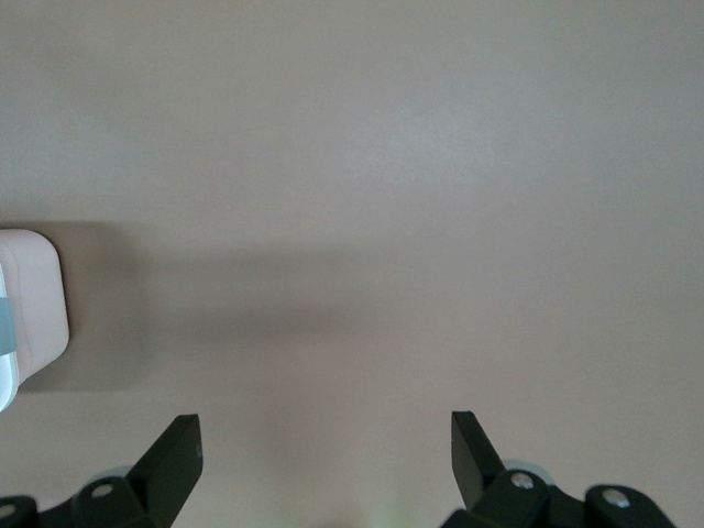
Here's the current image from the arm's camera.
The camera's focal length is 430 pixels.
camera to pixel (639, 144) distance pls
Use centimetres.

Looks like 56.4 centimetres.

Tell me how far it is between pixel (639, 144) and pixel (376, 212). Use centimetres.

approx 36.3 centimetres

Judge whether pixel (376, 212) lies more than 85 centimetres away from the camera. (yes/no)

No.

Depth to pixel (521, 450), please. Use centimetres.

Looks like 64.7 centimetres.

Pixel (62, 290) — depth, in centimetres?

Roughly 60.2 centimetres from the viewpoint.

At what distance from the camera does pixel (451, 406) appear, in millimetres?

That's 637 millimetres.

